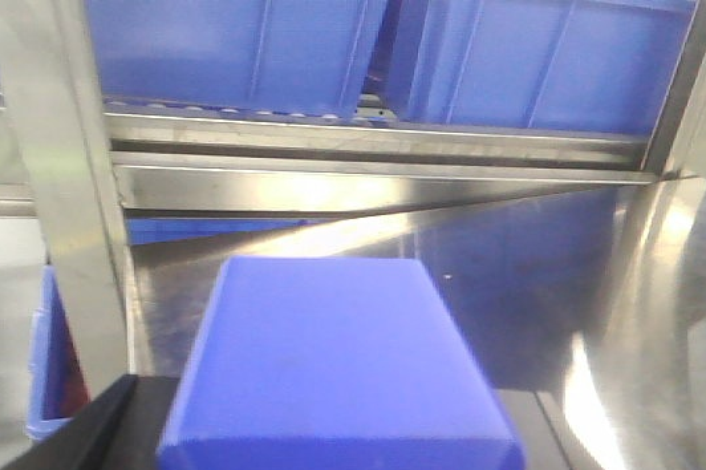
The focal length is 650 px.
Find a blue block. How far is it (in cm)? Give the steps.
Position in the image: (343, 464)
Edges: (161, 446), (520, 449)
Apparent size = sqrt((520 - 161)**2 + (449 - 446)**2) = 359 px
True size ~ 4.1 cm
Depth = focal length * true size / apparent size = 650 * 4.1 / 359 = 7.4 cm
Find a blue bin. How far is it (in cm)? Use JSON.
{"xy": [567, 65], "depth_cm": 65.8}
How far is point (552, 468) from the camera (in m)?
0.09
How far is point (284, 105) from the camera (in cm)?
64.3
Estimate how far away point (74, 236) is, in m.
0.52
